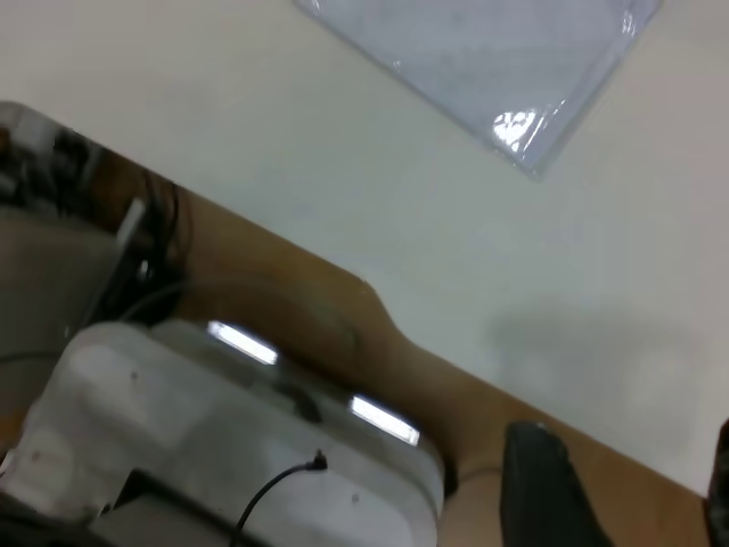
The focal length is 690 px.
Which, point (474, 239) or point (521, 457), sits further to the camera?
point (474, 239)

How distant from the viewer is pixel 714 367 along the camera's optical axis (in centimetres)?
47.2

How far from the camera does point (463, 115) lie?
1.659ft

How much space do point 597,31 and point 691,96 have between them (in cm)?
7.8

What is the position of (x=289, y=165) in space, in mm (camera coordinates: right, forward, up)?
(-52, 531, 87)

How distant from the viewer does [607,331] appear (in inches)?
19.11

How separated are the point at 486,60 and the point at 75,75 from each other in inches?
12.88

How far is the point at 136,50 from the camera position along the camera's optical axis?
55.6 centimetres

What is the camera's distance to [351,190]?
52.2 cm

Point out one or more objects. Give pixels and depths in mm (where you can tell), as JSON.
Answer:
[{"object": "white box", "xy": [229, 457]}, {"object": "bag", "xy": [490, 56], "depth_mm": 502}]

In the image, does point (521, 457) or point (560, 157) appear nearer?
point (521, 457)

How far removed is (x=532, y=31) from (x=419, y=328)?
0.23 metres

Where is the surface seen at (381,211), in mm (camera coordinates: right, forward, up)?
(17, 517, 51)

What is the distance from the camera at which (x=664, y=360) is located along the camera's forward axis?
18.82 inches

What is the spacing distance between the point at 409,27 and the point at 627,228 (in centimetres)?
21.3

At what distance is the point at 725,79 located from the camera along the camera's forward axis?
0.47 metres

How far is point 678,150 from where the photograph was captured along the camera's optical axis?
478 mm
